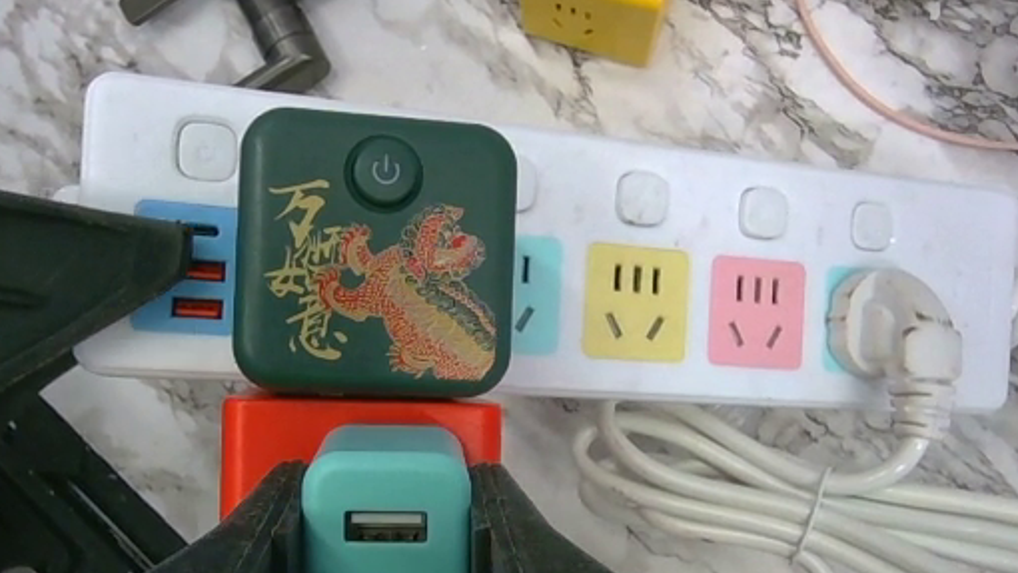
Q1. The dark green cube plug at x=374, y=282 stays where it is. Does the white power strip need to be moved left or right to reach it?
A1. Left.

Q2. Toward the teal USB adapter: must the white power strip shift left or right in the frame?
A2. Left.

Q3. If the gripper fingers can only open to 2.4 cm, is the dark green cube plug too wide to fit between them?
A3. Yes.

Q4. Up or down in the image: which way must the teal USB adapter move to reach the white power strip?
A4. Up.

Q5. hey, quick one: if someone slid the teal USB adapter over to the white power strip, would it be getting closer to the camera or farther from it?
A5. Farther.

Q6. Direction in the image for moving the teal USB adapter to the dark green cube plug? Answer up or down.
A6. Up.

